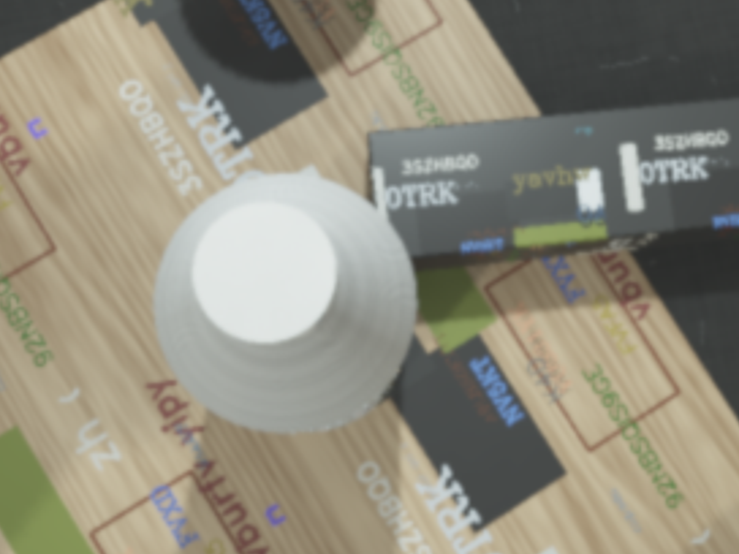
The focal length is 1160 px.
### What distance is there between the surface at (58, 183) and the box located at (620, 177) (millimeters)? Tell me briefly.
Around 211 mm.

### What's the distance from my viewpoint to the box located at (620, 177) (millimeters)? Tell me briefly.
413 mm.

### What's the camera's distance to the surface at (444, 294) (millimeters)? Tell me briefly.
It's roughly 447 mm from the lens.

### How far is the surface at (31, 256) to the surface at (256, 264) (millimeters)? Tell me briefly.
Close to 225 mm.

### 760 mm — is the surface at (31, 256) closer than that to the camera?
Yes

